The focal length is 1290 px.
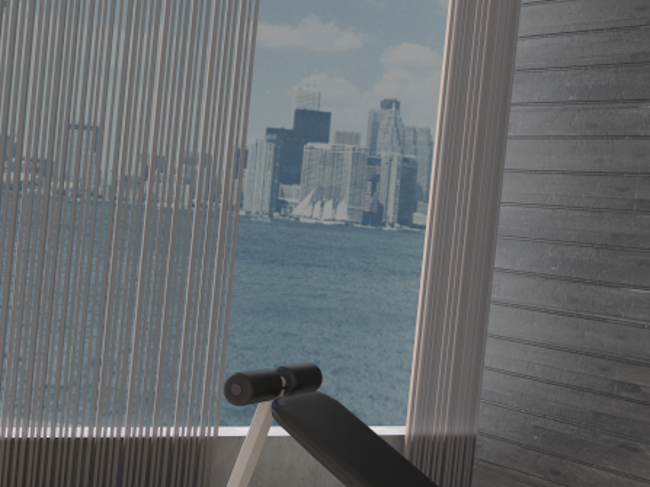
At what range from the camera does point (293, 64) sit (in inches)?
1343

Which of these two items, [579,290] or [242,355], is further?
[242,355]

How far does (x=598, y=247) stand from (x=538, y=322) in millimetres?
379

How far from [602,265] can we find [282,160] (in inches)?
1170

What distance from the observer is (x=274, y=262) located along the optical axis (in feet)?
112

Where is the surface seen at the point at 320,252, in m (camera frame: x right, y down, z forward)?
(-0.13, 0.23, 34.31)

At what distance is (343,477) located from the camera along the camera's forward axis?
10.00ft

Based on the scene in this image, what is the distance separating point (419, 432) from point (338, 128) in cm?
2902

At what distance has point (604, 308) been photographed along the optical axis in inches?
180

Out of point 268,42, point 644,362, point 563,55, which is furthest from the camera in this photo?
point 268,42

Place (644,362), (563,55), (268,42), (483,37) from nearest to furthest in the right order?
(644,362) < (563,55) < (483,37) < (268,42)

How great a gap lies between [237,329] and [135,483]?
29532 mm

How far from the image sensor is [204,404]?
4.86 metres

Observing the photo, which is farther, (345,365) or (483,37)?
(345,365)

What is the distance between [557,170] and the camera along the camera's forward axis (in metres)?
4.80

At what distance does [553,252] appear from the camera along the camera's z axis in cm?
479

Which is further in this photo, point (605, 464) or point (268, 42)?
point (268, 42)

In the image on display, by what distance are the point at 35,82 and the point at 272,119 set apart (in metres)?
29.9

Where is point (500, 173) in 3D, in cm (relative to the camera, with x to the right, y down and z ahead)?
(75, -30, 568)

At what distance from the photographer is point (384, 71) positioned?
113 feet

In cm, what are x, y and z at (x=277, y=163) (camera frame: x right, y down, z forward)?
(-128, -211, 3413)

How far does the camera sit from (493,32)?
5.56m

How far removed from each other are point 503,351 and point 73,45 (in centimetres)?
196
